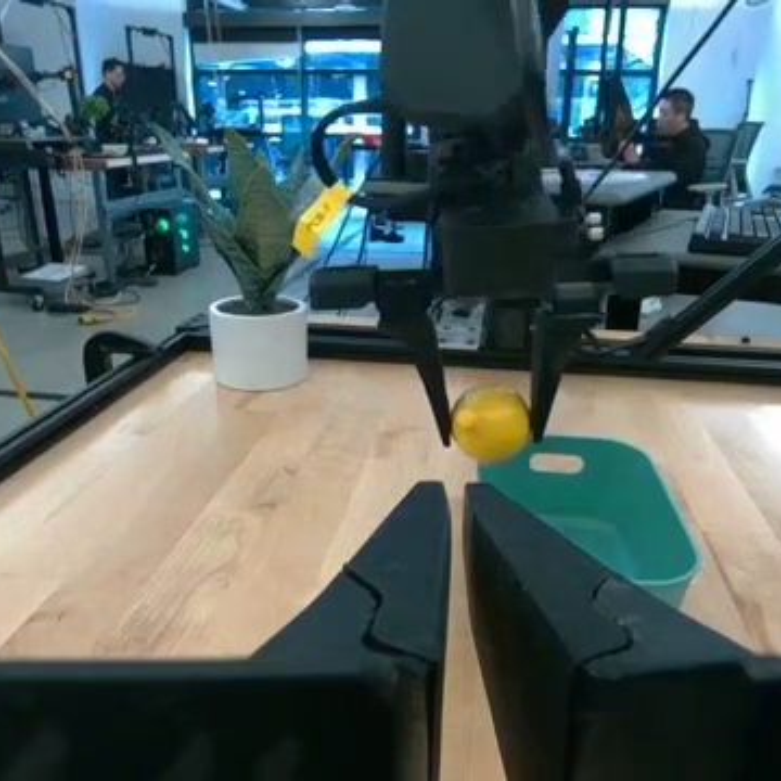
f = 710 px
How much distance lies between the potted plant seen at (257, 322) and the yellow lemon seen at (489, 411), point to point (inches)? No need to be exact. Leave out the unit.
14
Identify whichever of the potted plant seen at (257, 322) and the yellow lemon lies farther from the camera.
potted plant
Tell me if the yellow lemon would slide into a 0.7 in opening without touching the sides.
no
